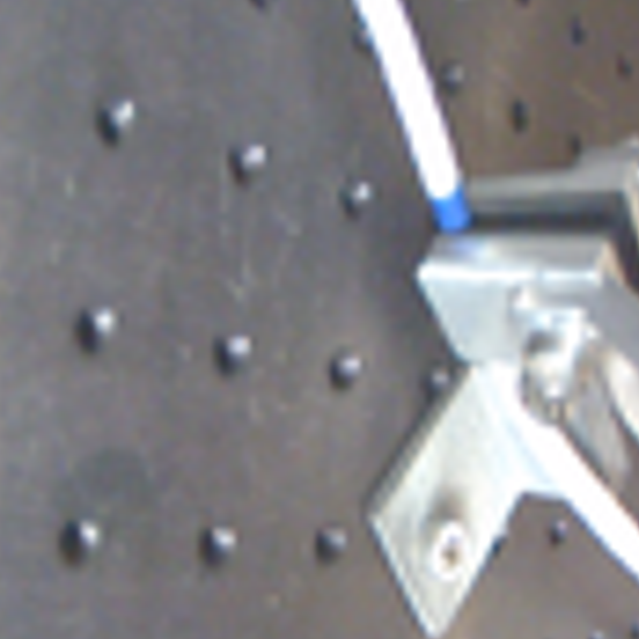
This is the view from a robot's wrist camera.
Which of the surface at (297, 135) and the surface at (77, 451) is at the front, depth-wise? -> the surface at (77, 451)
How far back from the lens is the surface at (91, 481)? -> 0.118 metres
I want the one farther from the camera, the surface at (18, 495) or the surface at (282, 532). -> the surface at (282, 532)
Give the depth of the surface at (157, 312) relative to the camera. -> 0.125 metres
What's the camera's distance to the surface at (304, 165)? -> 0.143 metres
Measure the surface at (91, 481) to the surface at (282, 532), straight line. -> 0.037 metres
